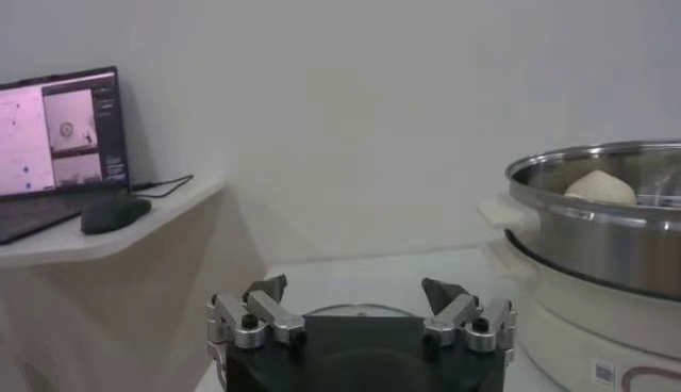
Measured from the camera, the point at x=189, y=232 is 78.7 centimetres away.
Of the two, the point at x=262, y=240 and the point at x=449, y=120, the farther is the point at x=262, y=240.
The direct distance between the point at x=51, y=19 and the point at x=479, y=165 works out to 90.6 centimetres.
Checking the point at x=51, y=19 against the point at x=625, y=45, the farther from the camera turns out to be the point at x=51, y=19.
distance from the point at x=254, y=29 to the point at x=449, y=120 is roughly 40.8 centimetres
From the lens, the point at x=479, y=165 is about 67.8 centimetres away.
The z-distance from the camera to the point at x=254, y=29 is 66.0 centimetres.
